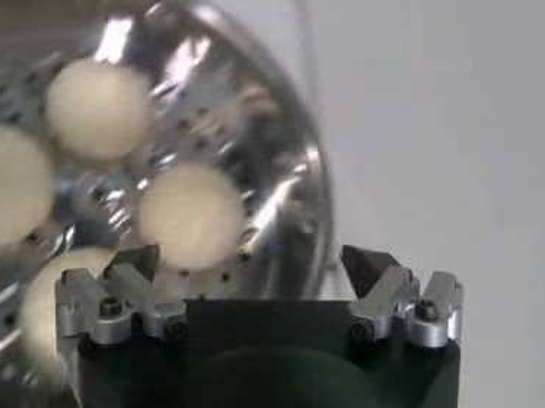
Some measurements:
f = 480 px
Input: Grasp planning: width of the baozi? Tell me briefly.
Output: About 2.8 inches, judging by the image.
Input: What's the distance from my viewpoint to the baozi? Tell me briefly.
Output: Depth: 12.7 inches.
